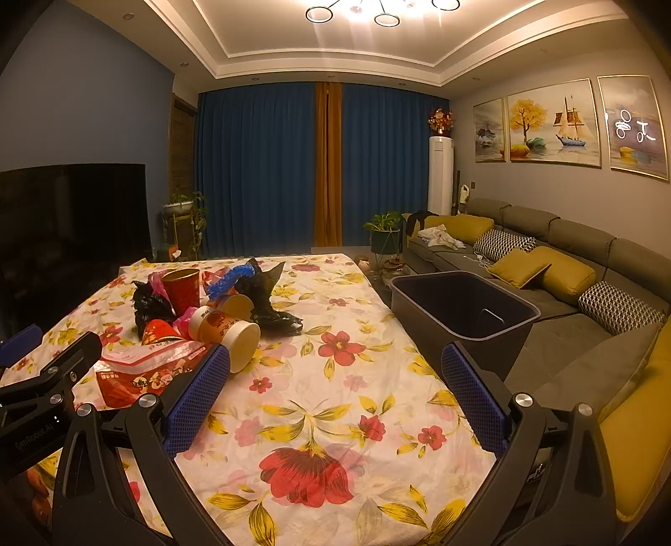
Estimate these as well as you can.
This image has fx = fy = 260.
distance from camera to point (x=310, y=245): 3.51 meters
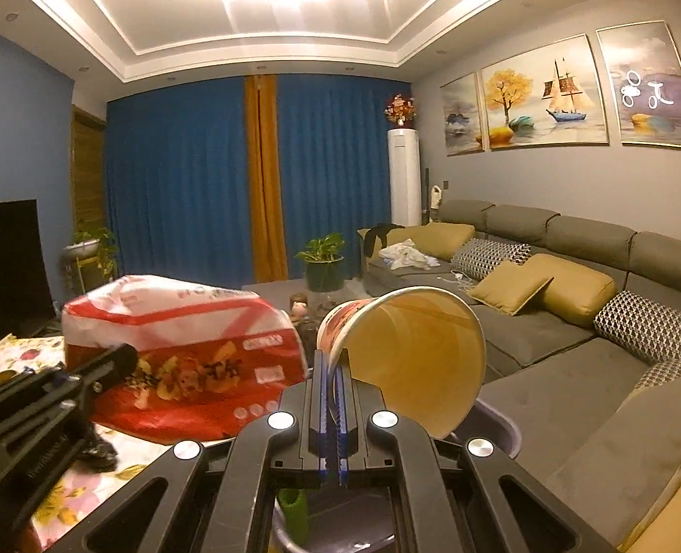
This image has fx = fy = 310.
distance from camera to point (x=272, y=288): 2.00 meters
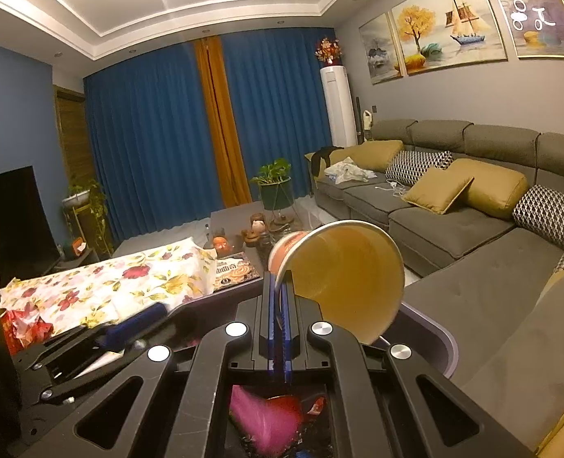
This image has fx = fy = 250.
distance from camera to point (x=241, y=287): 0.30 meters
